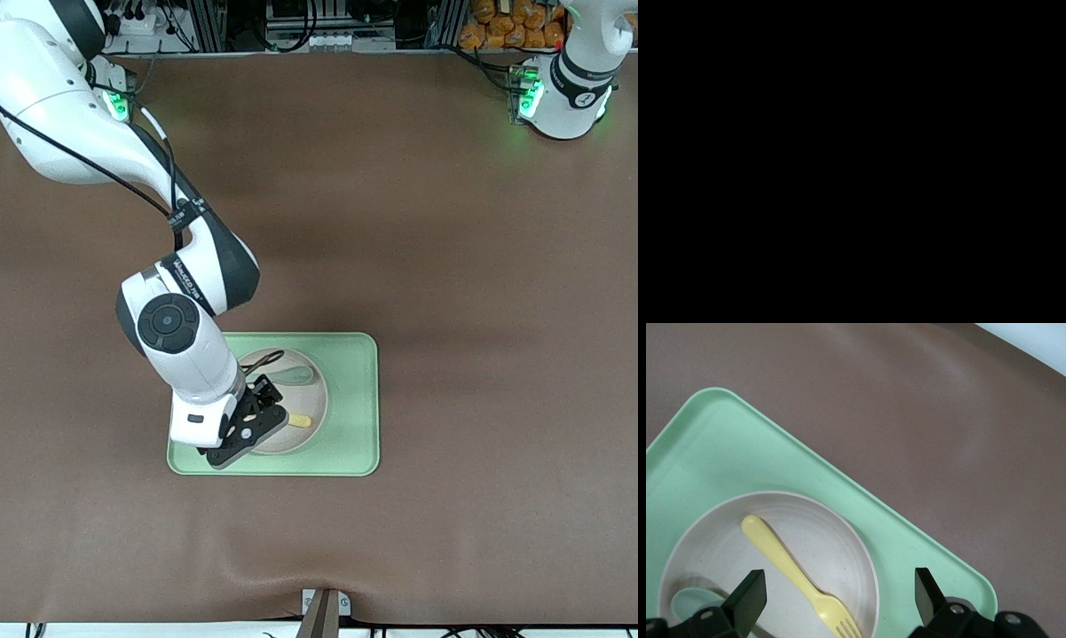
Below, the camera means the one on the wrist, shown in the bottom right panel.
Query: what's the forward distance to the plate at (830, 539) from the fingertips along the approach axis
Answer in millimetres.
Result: The plate at (830, 539) is 91 millimetres ahead.
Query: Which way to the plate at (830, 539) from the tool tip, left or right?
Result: Should be left.
